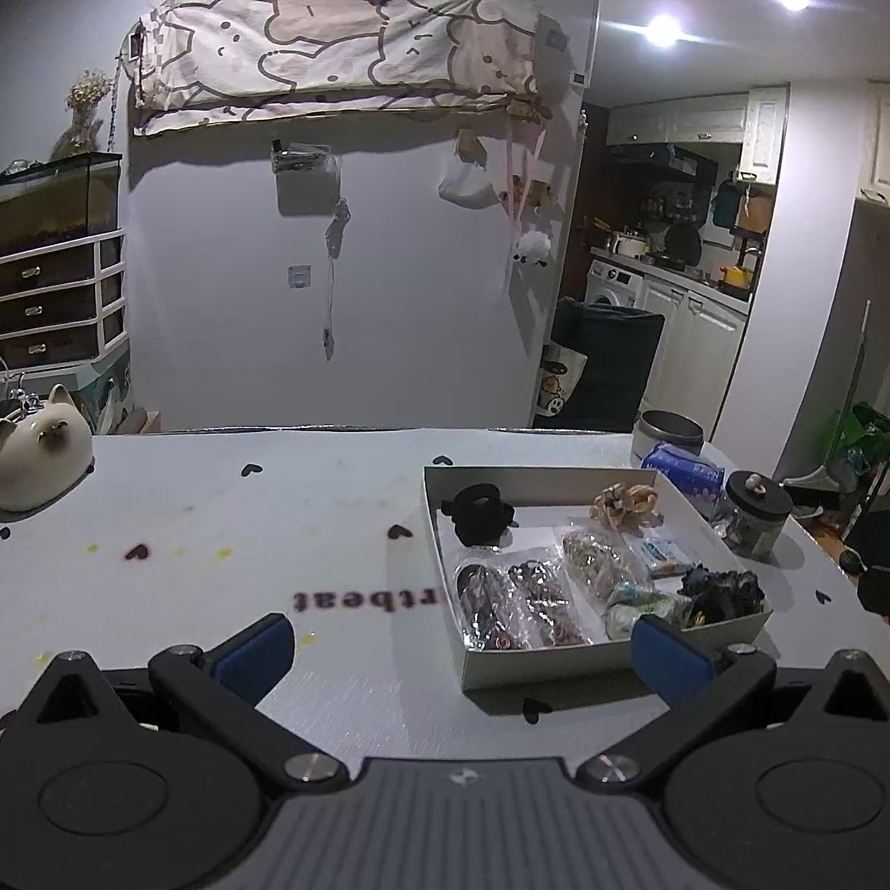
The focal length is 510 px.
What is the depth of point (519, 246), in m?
1.188
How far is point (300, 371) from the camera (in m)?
1.301
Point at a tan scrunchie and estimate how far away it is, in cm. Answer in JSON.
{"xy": [625, 504], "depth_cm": 59.2}
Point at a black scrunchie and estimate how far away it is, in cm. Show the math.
Position in the image: (480, 513)
Edge pixels: (464, 488), (499, 545)
Apparent size = sqrt((499 - 464)^2 + (545 - 488)^2) = 67 px
Real size ≈ 7.5 cm
Distance from the camera = focal length * real size / apparent size = 510 * 7.5 / 67 = 57.1 cm
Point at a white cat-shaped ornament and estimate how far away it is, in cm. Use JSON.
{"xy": [36, 455], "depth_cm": 47.4}
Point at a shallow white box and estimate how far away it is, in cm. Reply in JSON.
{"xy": [608, 656], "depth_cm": 40.3}
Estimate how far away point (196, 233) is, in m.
1.025
